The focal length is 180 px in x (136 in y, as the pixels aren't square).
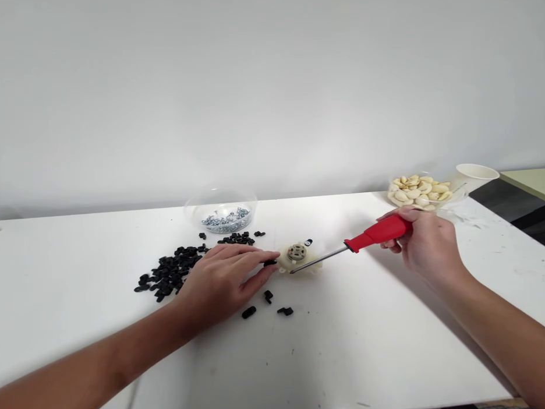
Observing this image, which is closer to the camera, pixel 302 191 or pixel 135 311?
pixel 135 311

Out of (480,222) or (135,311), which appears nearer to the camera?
(135,311)

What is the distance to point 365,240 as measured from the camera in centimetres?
24.9

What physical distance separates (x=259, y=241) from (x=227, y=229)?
7.1cm

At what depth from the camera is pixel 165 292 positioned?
0.918ft

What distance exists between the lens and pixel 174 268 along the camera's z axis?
0.30m

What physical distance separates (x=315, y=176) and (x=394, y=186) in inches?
7.04

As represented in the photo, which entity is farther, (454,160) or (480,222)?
(454,160)

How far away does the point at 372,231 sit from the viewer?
0.26m

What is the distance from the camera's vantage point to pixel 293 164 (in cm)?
44.9

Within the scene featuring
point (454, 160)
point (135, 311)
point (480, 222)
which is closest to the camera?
point (135, 311)

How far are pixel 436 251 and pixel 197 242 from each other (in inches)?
14.02

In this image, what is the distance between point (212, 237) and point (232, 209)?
0.308 ft

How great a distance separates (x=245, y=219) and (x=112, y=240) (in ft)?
0.88

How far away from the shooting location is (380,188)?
0.55 metres

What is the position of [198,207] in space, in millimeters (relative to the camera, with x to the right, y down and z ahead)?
(-171, 11, 422)

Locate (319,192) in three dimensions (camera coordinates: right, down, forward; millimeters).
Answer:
(132, -45, 517)

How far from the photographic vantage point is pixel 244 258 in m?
0.24

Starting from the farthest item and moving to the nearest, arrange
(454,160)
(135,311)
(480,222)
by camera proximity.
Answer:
(454,160), (480,222), (135,311)

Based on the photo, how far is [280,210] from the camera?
1.309 ft

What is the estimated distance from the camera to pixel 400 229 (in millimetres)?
240

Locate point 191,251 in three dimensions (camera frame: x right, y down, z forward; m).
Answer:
(-0.145, 0.111, 0.328)

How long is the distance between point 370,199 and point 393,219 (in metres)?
0.19
